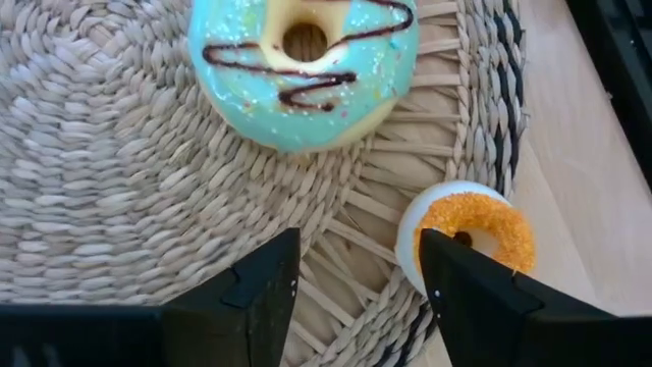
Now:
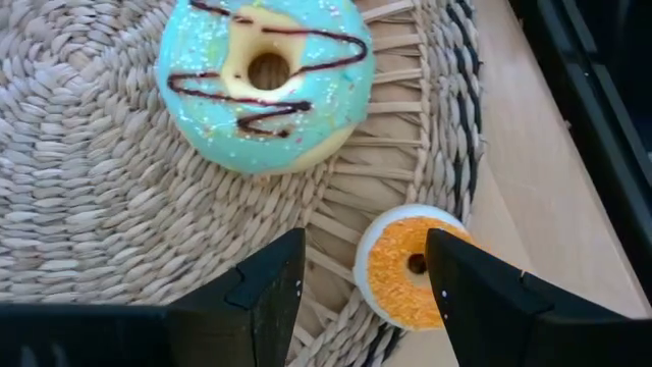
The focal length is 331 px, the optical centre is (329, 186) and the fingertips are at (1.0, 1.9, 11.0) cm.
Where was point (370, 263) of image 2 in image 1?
[416, 242]
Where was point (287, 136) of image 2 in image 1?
[332, 109]
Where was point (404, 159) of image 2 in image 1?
[443, 134]
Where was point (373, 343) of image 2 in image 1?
[414, 322]
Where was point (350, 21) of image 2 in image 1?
out of view
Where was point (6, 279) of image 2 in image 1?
[40, 264]
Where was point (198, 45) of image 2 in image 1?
[234, 13]
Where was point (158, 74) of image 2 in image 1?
[190, 47]
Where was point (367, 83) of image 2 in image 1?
[412, 52]
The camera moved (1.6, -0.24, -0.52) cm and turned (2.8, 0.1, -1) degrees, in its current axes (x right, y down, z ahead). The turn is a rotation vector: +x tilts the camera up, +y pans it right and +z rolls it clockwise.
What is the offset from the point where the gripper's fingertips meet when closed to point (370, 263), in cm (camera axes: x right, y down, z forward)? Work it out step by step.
Match in image 1: (416, 242)
Lens distortion: small
Without the rotation = (416, 242) rotated by (-2.8, -0.1, 1) degrees = (415, 260)
Disparity in x = 415 − 370 = 45 px
Pixels from centre = 415 − 329 = 86 px
Depth = (focal length × move right − pixels from centre × move ahead) ÷ disparity = (331 × 1.6 − 86 × (-0.52)) ÷ 45 = (529.6 − (-44.72)) ÷ 45 = 574.32 ÷ 45 = 12.8 cm
Right of the camera = (x − centre x) × depth ÷ focal length = (370 − 329) × 12.8 ÷ 331 = 1.6 cm
Down from the camera = (y − centre y) × depth ÷ focal length = (263 − 186) × 12.8 ÷ 331 = 3.0 cm
Offset = (right, down, depth) − fingertips = (1.6, 3.0, 12.8) − (1.0, 1.9, 11.0) = (0.6, 1.1, 1.8) cm
Would the fingertips close on that exact spot? maybe
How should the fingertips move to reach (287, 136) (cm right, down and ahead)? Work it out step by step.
Match in image 1: (332, 109)
Lens distortion: small
Without the rotation = (332, 109) rotated by (-2.8, -0.1, 1) degrees = (333, 126)
Disparity in x = 333 − 287 = 46 px
Pixels from centre = 333 − 329 = 4 px
Depth = (focal length × move right − pixels from centre × move ahead) ÷ disparity = (331 × 1.6 − 4 × (-0.52)) ÷ 46 = (529.6 − (-2.08)) ÷ 46 = 531.68 ÷ 46 = 11.6 cm
Right of the camera = (x − centre x) × depth ÷ focal length = (287 − 329) × 11.6 ÷ 331 = -1.5 cm
Down from the camera = (y − centre y) × depth ÷ focal length = (136 − 186) × 11.6 ÷ 331 = -1.8 cm
Offset = (right, down, depth) − fingertips = (-1.5, -1.8, 11.6) − (1.0, 1.9, 11.0) = (-2.5, -3.7, 0.6) cm
Would the fingertips close on that exact spot? no
